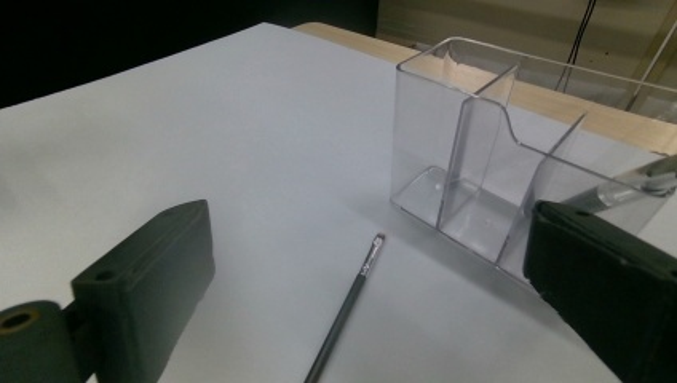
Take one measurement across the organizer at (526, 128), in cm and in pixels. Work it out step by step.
Real span ~ 11.7 cm
Opposite edges: (499, 268), (550, 62)
Span in the image = sqrt((550 - 499)**2 + (268 - 62)**2) = 212 px
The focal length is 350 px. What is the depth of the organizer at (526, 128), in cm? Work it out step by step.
Distance = focal length * real span / span in the image = 350 * 11.7 / 212 = 19.3 cm
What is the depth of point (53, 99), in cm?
39.4
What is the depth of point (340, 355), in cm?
17.4
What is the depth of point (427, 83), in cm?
17.3
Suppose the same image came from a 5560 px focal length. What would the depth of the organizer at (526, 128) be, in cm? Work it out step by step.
Distance = focal length * real span / span in the image = 5560 * 11.7 / 212 = 306.8 cm
